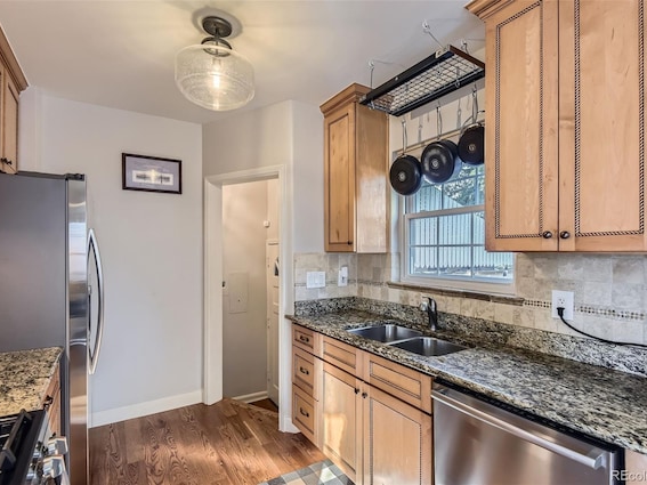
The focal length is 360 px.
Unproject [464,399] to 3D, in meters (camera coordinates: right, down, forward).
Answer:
(0.55, 0.61, 1.41)

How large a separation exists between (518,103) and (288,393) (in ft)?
7.79

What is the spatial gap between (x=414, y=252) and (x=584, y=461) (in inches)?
66.0

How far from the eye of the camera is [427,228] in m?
2.54

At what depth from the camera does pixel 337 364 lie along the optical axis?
2185 millimetres

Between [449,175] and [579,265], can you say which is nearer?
[579,265]

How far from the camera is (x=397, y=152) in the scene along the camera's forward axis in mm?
2665

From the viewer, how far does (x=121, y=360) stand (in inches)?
114

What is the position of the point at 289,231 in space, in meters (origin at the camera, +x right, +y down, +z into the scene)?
(-0.26, -0.09, 2.74)

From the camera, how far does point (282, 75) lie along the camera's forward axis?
233 centimetres

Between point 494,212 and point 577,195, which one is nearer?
point 577,195

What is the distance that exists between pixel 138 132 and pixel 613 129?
3.11 metres

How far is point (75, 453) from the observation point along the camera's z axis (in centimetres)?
187

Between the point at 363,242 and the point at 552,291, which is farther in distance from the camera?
the point at 363,242

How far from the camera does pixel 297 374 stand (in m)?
2.64

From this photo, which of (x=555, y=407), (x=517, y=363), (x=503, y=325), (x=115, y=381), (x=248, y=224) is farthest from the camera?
(x=248, y=224)

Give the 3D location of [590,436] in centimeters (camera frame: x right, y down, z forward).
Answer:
(81, 59, 110)

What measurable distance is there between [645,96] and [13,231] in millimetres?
2589

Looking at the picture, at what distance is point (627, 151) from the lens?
1218 mm

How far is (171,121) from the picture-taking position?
3120mm

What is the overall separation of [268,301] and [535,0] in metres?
3.45

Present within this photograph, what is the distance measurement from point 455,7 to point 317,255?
70.3 inches

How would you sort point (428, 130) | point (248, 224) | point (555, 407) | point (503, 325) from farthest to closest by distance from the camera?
point (248, 224), point (428, 130), point (503, 325), point (555, 407)
